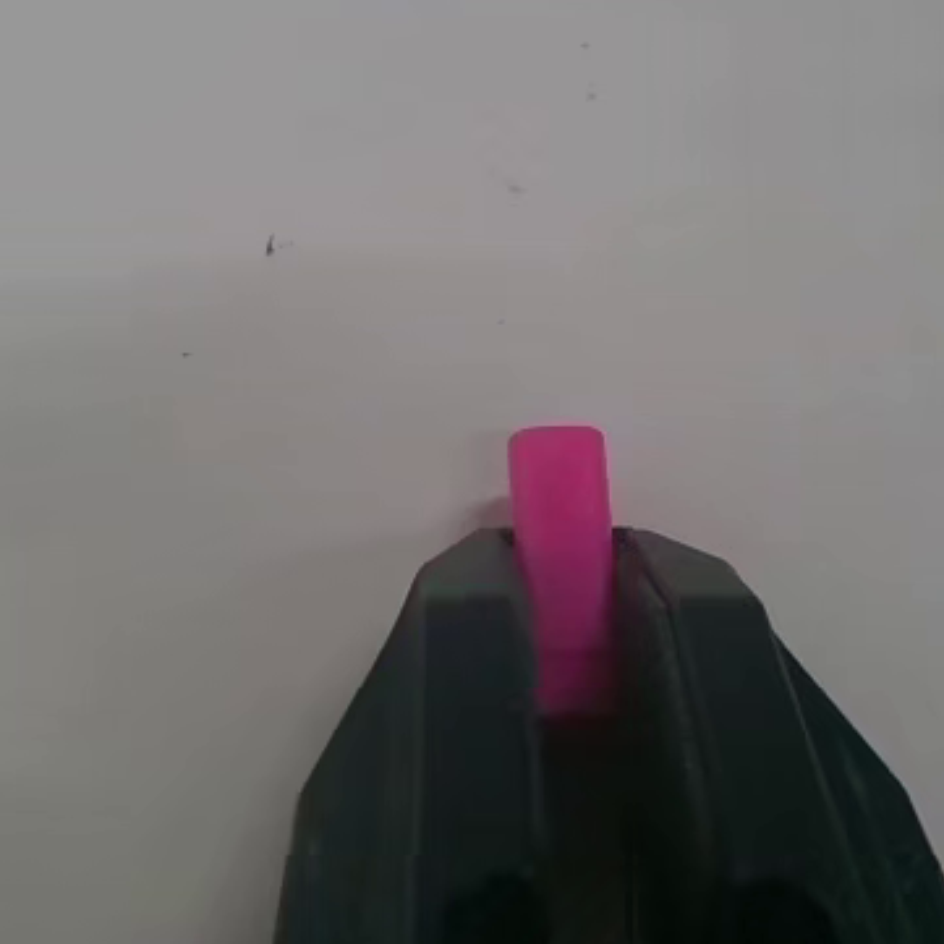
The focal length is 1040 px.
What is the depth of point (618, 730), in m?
0.088
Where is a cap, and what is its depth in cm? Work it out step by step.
Position in the image: (563, 539)
Endpoints: (555, 428), (571, 715)
Size in pixels = √((571 - 555)² + (715 - 428)²) = 287 px
True size ≈ 2.6 cm
Distance from the camera = focal length · true size / size in pixels = 1040 · 2.6 / 287 = 9.4 cm
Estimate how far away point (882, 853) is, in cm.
6.3
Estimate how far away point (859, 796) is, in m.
0.065
